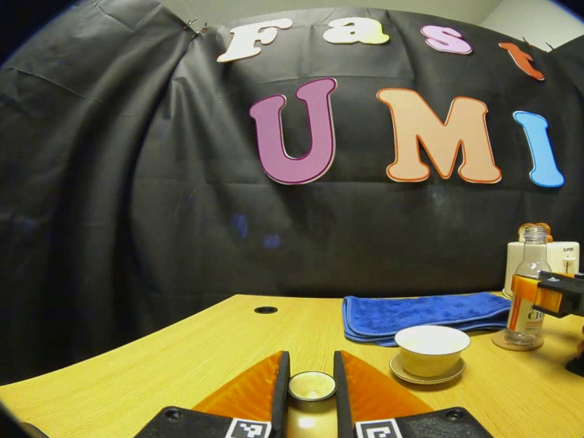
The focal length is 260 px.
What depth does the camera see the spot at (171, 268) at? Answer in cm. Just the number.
63.5

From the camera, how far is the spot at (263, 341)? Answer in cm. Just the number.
36.1

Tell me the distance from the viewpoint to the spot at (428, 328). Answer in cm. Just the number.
25.8

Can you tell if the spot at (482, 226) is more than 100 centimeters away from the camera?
no

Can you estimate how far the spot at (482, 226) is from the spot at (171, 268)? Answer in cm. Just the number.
84.6

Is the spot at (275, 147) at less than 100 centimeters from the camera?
yes

